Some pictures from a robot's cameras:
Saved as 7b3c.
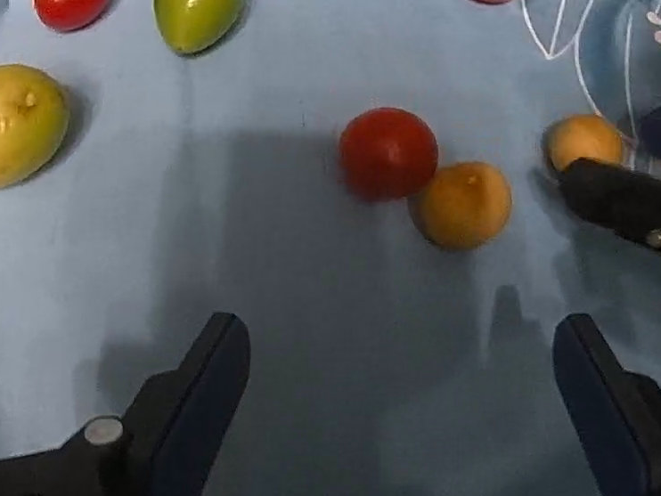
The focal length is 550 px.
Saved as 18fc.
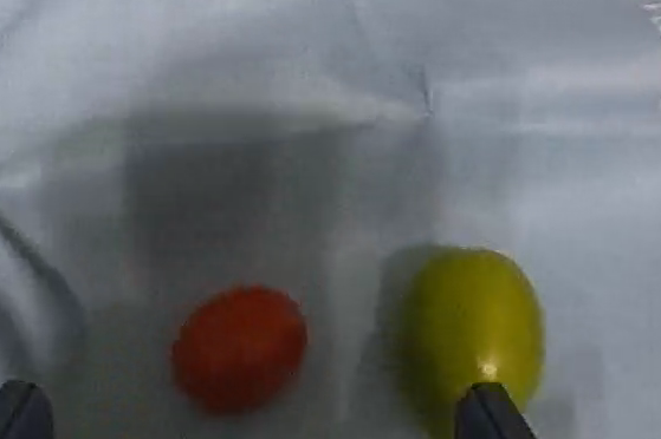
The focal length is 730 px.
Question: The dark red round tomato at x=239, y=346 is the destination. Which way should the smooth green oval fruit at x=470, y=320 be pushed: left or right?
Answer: left

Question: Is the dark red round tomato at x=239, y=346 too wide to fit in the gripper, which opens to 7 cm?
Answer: Nope.

